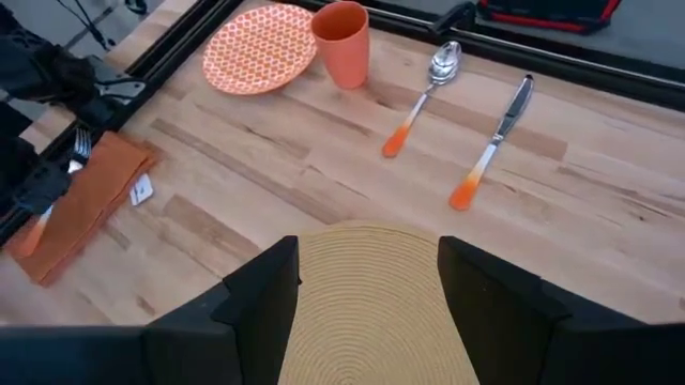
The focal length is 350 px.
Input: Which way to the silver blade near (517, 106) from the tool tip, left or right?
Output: right
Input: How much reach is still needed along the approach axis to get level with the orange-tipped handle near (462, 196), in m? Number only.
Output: 0.304
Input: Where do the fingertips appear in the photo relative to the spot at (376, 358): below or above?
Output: above
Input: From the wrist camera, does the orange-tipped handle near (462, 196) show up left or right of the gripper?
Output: right
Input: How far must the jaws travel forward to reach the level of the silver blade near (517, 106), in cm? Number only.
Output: 38.3
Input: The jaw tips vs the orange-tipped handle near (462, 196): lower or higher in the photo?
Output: lower
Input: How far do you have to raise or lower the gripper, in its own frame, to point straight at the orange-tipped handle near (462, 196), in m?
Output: 0.097 down
